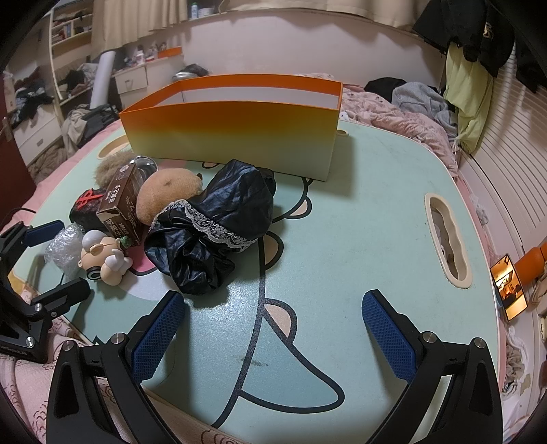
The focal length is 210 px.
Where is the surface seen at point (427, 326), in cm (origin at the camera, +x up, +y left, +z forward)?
(-6.4, -10.3, 10.2)

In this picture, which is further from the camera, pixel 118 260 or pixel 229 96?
pixel 229 96

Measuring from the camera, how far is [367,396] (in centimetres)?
8.1

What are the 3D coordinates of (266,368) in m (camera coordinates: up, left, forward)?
(-0.072, 0.004, 0.093)

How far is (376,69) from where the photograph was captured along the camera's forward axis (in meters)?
0.885

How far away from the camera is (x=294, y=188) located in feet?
0.580

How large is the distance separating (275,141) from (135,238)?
135 mm

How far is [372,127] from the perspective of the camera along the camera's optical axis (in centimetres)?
27.7

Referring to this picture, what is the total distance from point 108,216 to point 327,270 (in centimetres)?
15.3

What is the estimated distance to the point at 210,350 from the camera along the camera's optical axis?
0.319 feet

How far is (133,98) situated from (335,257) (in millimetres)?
1722

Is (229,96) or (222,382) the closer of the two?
(222,382)

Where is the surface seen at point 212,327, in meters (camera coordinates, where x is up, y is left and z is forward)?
(-0.054, 0.035, 0.105)

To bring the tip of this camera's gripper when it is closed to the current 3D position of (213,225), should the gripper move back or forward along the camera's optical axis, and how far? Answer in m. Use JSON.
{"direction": "back", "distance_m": 0.025}

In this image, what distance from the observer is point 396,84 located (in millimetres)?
835

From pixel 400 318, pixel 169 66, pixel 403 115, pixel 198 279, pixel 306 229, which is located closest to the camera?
pixel 400 318

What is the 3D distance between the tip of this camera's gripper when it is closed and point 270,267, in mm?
14

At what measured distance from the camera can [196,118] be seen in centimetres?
16.0

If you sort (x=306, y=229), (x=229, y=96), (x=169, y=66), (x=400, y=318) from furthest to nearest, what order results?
1. (x=169, y=66)
2. (x=229, y=96)
3. (x=306, y=229)
4. (x=400, y=318)

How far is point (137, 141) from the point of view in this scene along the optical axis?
195 mm

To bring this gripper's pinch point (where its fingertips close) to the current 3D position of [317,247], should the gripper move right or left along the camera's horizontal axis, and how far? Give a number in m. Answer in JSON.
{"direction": "right", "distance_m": 0.028}

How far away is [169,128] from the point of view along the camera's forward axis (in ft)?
0.571

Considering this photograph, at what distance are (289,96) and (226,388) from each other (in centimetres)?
30.2

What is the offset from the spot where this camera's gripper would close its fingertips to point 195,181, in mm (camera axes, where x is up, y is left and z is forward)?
(70, 55, 3)

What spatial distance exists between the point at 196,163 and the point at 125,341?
18.2cm

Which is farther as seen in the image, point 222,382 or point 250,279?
point 250,279

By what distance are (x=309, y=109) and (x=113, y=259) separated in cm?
17.3
